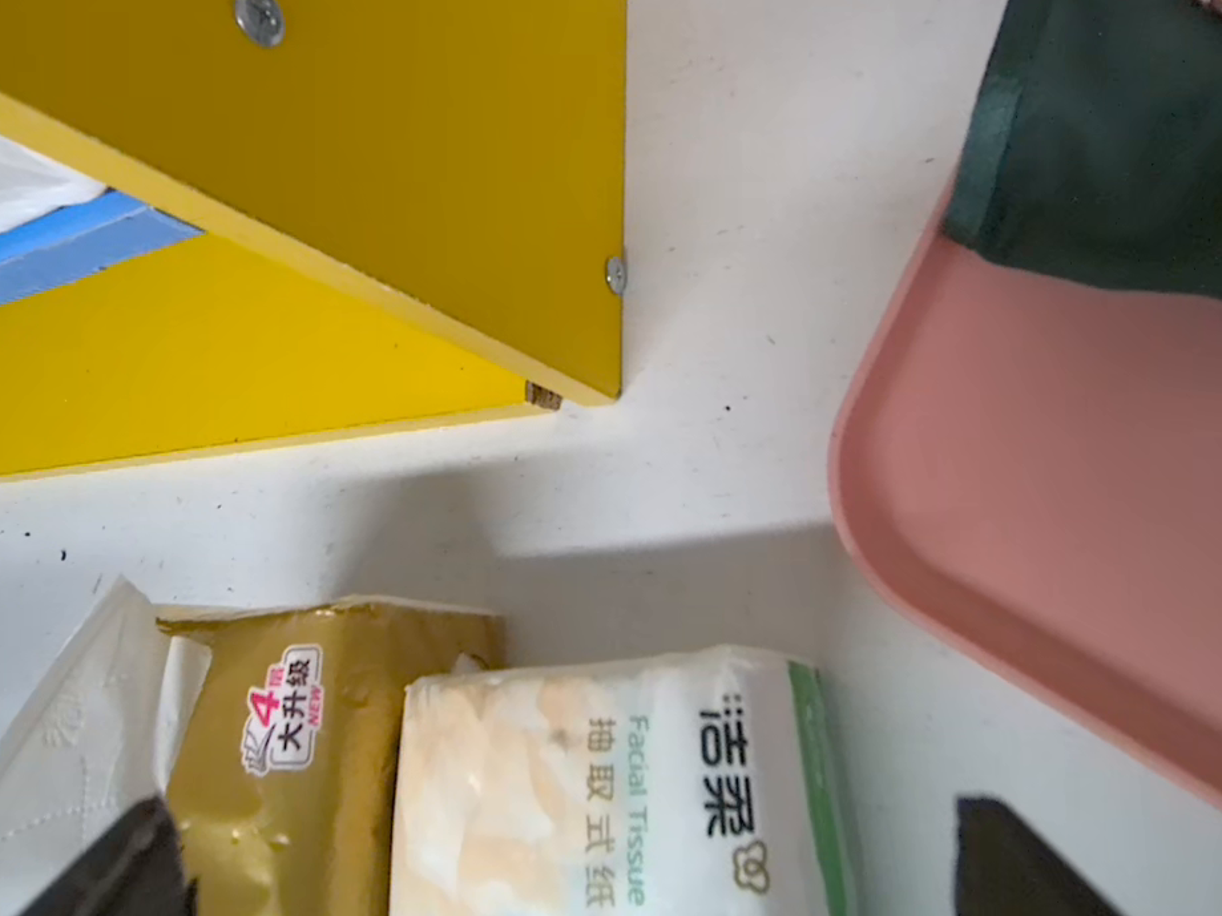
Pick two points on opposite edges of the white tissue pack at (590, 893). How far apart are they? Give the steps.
True span ≈ 9.1 cm
Endpoints: (391, 893), (847, 893)
Apparent span = 847 − 391 = 456 px
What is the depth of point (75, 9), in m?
0.134
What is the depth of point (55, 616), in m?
0.383
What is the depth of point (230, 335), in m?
0.355
